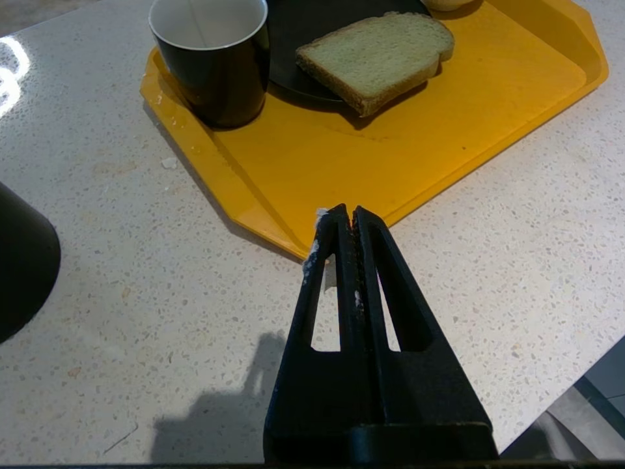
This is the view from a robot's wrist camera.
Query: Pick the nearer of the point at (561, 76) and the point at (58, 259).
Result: the point at (58, 259)
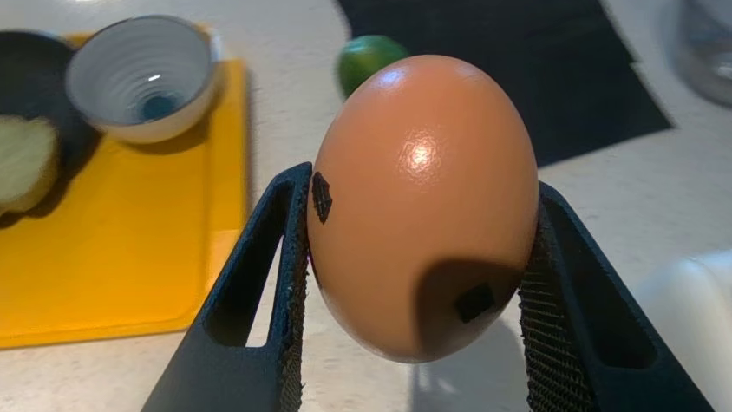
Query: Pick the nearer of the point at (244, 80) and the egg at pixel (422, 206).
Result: the egg at pixel (422, 206)
